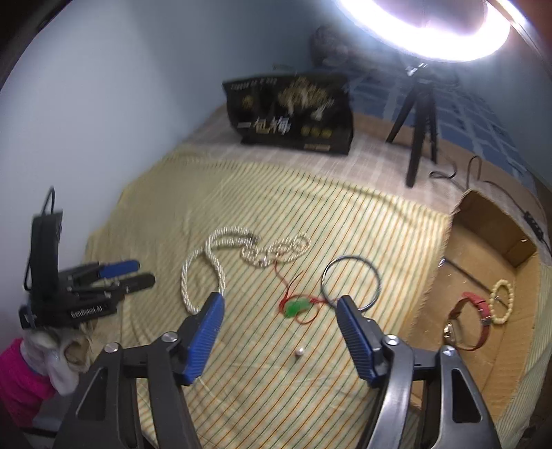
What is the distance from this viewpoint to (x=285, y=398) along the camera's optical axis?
0.175 m

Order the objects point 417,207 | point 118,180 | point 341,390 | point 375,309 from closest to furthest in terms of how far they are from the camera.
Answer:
point 341,390, point 375,309, point 417,207, point 118,180

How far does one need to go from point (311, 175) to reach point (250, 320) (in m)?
0.235

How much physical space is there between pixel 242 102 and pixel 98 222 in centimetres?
43.3

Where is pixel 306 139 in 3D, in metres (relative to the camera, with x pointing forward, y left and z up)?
(0.353, -0.053, 0.183)

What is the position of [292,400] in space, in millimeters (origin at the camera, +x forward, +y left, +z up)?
(173, -16, -166)

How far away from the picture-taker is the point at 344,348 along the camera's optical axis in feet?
0.632

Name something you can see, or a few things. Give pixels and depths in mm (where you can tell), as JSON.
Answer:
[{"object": "cream bead bracelet", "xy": [502, 302]}, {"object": "open cardboard box", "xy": [454, 288], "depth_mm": 188}, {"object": "green pendant", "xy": [296, 307], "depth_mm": 225}, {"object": "red-strapped watch", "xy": [471, 321]}, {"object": "single loose pearl", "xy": [299, 353], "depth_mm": 196}]

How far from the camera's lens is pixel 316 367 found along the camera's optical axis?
0.188 meters

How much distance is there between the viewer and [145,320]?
0.248 meters

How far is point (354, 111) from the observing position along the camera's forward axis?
18.00 inches

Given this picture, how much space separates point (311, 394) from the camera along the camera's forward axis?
0.174 m

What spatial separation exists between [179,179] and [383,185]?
38.2 centimetres

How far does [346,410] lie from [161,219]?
394mm

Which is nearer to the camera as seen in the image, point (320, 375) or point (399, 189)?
point (320, 375)

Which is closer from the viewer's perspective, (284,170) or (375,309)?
(375,309)

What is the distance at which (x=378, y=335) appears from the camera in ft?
0.253

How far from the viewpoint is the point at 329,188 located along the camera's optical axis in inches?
12.13
